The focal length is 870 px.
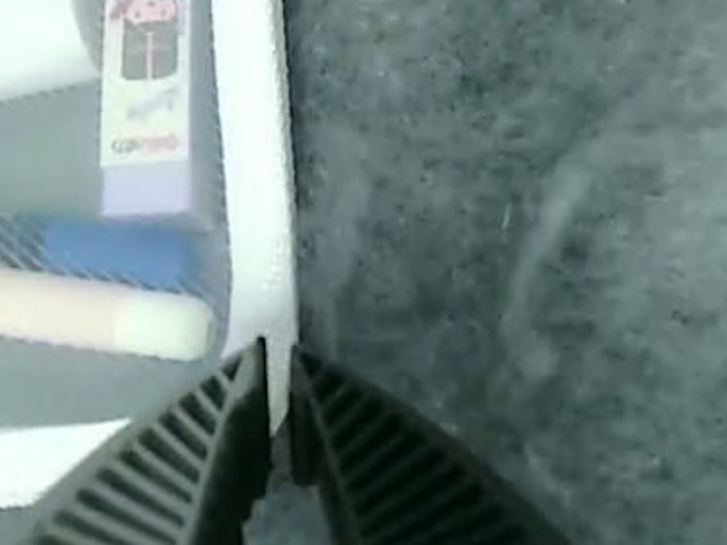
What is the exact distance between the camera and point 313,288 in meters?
0.148

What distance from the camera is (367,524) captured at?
0.102 metres

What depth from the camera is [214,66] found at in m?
0.153

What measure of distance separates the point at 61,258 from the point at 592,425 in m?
0.093

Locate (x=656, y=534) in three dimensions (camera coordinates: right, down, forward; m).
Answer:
(0.044, 0.039, 0.134)

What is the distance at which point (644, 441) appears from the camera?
0.136 metres

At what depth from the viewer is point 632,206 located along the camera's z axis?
142 mm

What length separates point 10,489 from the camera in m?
0.145

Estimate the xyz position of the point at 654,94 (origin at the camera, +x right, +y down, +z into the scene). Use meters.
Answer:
(0.048, -0.029, 0.145)

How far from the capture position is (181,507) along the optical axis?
10.4cm

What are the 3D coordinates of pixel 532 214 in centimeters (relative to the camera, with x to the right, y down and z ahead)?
(2.8, -1.0, 14.4)

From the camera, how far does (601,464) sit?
0.447ft

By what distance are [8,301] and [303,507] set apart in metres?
0.062

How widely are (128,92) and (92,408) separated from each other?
0.182 ft

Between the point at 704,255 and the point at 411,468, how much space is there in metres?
0.062

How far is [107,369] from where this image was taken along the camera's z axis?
149mm

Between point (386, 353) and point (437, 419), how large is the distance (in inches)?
0.53

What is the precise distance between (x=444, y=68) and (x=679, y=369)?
6.3 cm
